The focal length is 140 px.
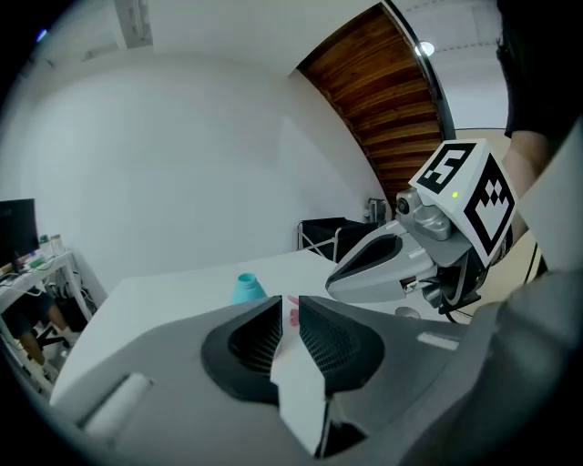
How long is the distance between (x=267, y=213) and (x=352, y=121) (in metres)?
1.787

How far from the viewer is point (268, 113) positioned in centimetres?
101.9

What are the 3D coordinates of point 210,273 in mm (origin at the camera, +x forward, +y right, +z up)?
(417, -271, -146)

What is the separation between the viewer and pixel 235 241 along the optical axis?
1096 millimetres

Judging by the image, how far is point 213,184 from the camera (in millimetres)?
930

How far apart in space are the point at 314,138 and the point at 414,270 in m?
1.635

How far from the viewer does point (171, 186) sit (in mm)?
772

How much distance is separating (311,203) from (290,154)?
542mm

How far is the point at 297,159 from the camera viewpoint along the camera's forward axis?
1.264m

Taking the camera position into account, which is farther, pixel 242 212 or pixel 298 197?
pixel 298 197

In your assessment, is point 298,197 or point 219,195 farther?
point 298,197

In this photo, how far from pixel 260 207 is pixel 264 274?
2.651 feet

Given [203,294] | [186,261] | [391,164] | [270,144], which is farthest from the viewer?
[391,164]

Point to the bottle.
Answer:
[247, 288]

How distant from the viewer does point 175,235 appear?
84.9 cm

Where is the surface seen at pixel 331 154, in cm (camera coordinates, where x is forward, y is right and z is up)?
(148.1, 48.1, 91.6)

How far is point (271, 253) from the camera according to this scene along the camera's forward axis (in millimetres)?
1291

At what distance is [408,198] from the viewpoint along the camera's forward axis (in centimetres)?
10.0
